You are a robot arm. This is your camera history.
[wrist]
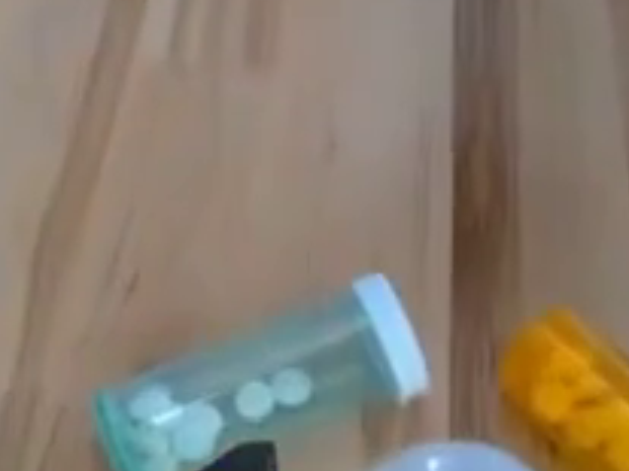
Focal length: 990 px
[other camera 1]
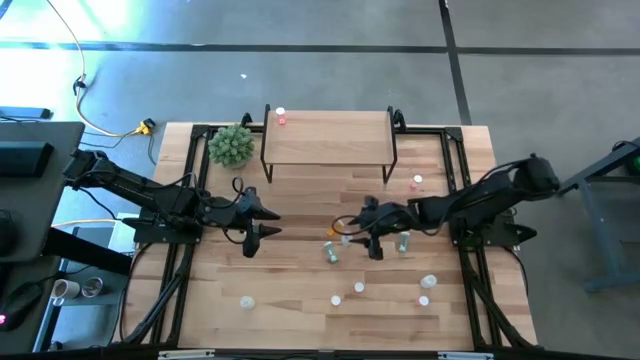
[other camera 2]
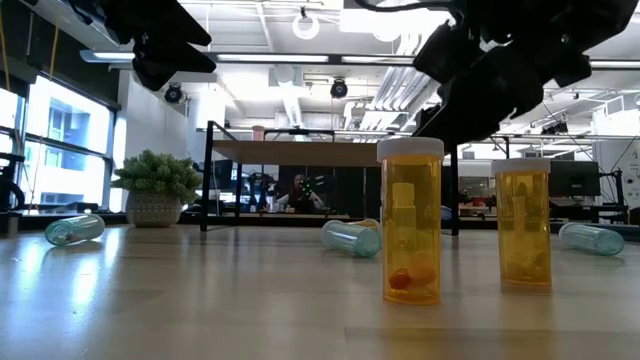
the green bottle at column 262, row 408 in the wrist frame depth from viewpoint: 200 millimetres
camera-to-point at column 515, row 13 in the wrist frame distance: 276 millimetres
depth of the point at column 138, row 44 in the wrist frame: 280 millimetres
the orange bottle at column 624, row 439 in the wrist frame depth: 186 millimetres
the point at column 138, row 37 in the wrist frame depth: 282 millimetres
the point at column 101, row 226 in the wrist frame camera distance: 242 millimetres
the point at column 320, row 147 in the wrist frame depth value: 251 millimetres
